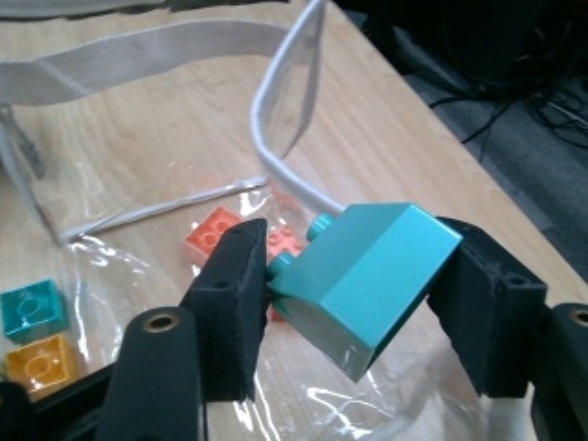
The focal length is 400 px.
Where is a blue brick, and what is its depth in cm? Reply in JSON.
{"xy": [32, 304], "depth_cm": 26.8}
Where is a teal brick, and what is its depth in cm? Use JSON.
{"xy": [346, 289], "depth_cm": 7.9}
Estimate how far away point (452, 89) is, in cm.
161.8
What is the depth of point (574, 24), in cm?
151.9
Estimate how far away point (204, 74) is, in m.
0.461
